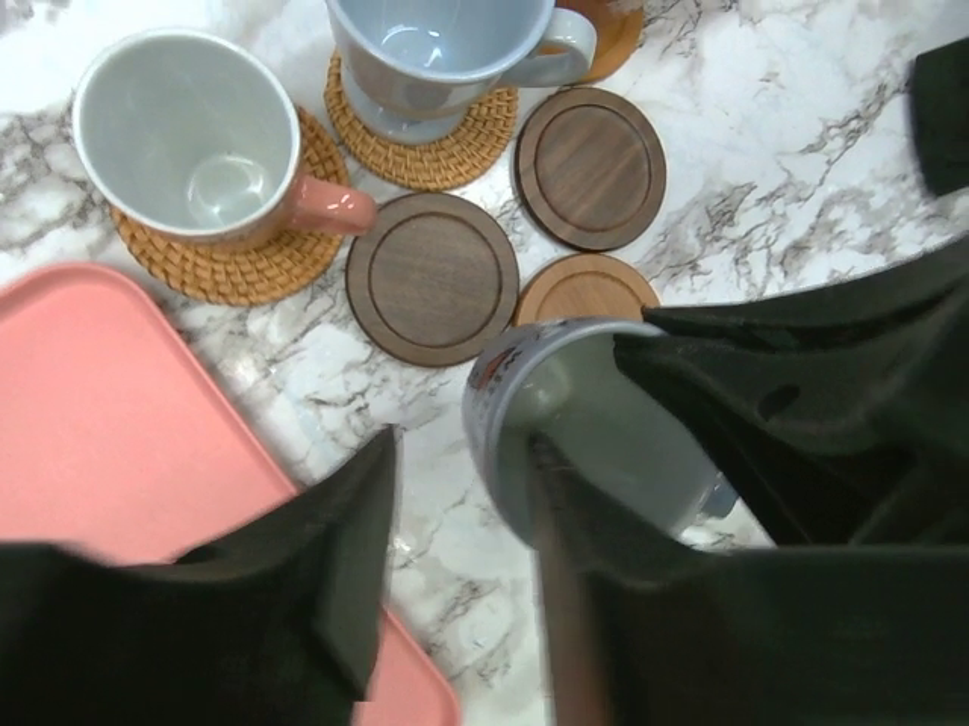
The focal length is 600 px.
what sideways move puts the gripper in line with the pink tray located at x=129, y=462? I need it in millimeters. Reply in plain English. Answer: Looks like 160 mm to the left.
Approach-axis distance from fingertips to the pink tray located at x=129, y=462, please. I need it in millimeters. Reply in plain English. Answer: About 61 mm along the axis.
